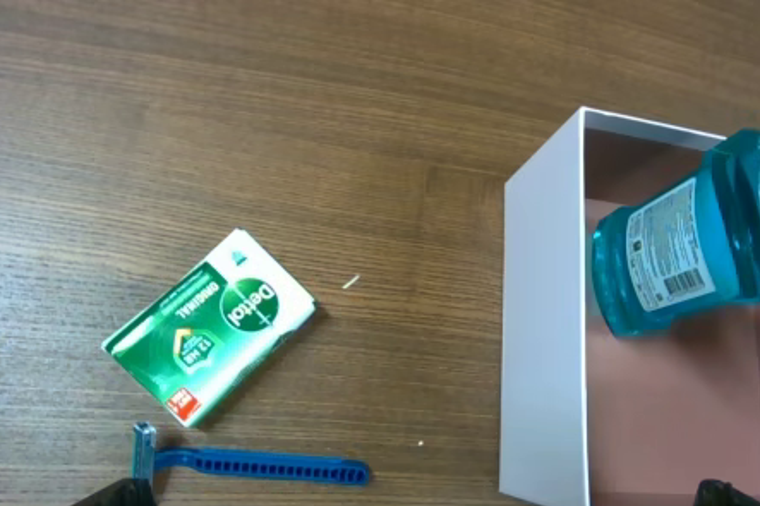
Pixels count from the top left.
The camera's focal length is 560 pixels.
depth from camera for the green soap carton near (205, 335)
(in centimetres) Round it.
About 27 centimetres
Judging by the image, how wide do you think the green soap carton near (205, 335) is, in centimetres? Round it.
About 5 centimetres
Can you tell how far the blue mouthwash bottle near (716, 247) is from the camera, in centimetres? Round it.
About 25 centimetres
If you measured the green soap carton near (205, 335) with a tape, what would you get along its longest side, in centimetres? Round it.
About 8 centimetres
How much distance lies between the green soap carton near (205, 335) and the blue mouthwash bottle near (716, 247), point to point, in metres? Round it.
About 0.24 metres
